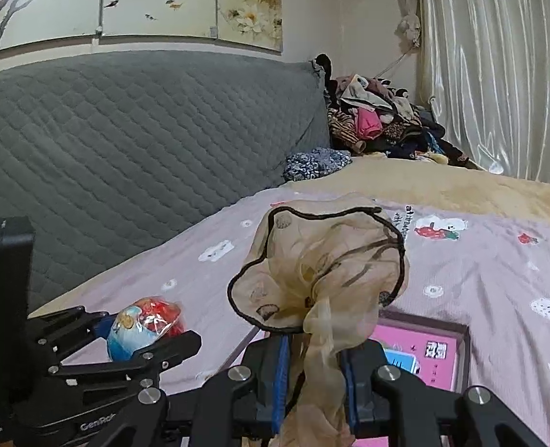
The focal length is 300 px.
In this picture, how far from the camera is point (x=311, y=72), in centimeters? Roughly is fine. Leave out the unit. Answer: 168
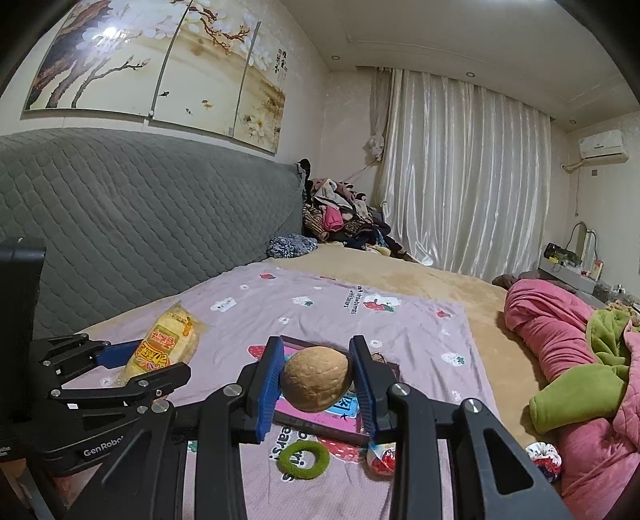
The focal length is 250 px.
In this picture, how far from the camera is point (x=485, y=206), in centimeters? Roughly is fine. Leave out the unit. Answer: 221
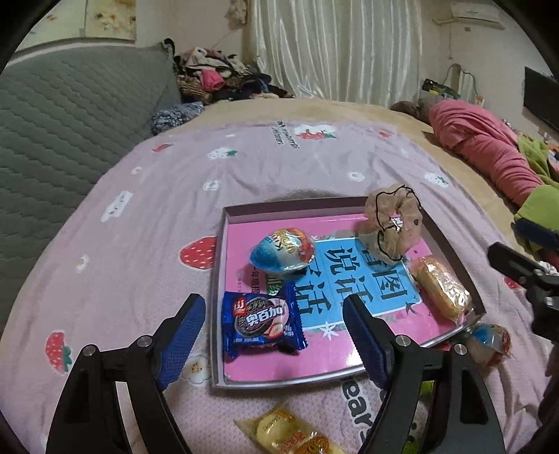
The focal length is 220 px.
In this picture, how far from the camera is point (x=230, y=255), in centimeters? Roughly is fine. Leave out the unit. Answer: 27
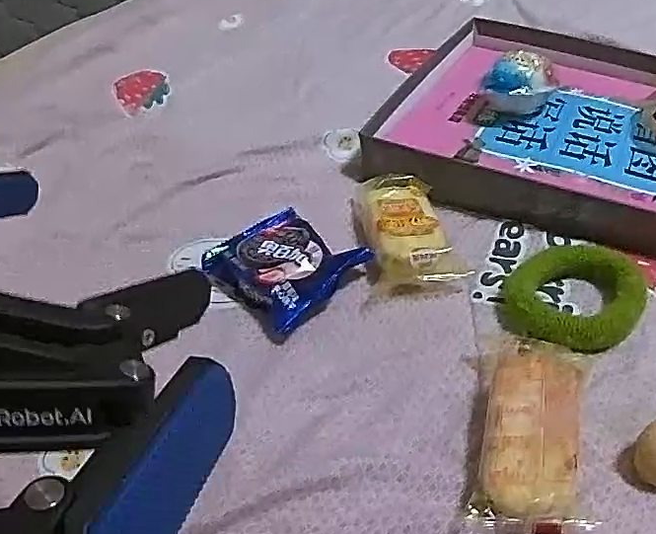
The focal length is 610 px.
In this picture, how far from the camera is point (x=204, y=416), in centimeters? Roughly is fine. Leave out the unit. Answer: 11
